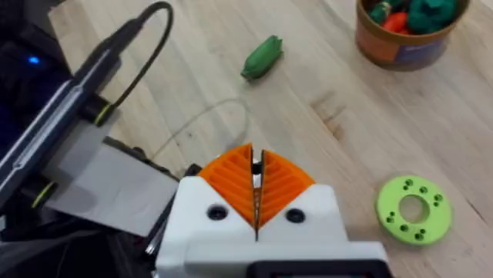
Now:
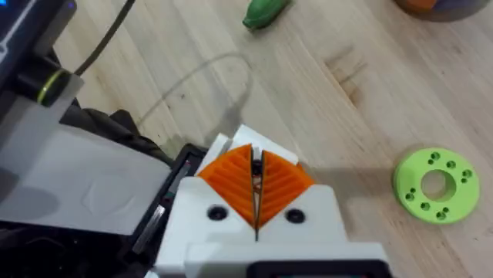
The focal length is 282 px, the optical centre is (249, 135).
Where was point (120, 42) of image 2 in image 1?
[138, 92]
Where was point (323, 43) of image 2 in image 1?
[308, 90]
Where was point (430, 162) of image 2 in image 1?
[405, 188]
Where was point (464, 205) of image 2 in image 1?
[437, 225]
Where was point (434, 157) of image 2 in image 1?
[408, 183]
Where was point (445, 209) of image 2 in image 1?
[422, 231]
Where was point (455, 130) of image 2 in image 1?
[426, 160]
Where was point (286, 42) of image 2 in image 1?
[277, 89]
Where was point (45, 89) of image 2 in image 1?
[100, 115]
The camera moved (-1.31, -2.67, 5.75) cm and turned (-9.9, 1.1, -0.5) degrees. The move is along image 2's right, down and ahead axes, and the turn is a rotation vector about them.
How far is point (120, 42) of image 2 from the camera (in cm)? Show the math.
In image 1: (138, 92)
Lens distortion: small
Corrected for the turn = (138, 92) rotated by (9.9, -1.1, 0.5) degrees = (127, 39)
Shift in x = 127 - 120 = 7 px, too small to triangulate
Depth by eye ≈ 46.4 cm
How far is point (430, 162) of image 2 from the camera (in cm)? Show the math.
In image 1: (405, 188)
Lens distortion: small
Corrected for the turn = (405, 188) rotated by (9.9, -1.1, 0.5) degrees = (395, 140)
Shift in x = 395 - 430 = -35 px
Pixels from centre = 395 - 249 = 146 px
Depth = (focal length × move right - pixels from centre × move ahead) / shift = (282 × (-1.31) - 146 × 5.75) / (-35) = (-369.42 - 839.5) / (-35) = -1208.92 / (-35) = 34.5 cm
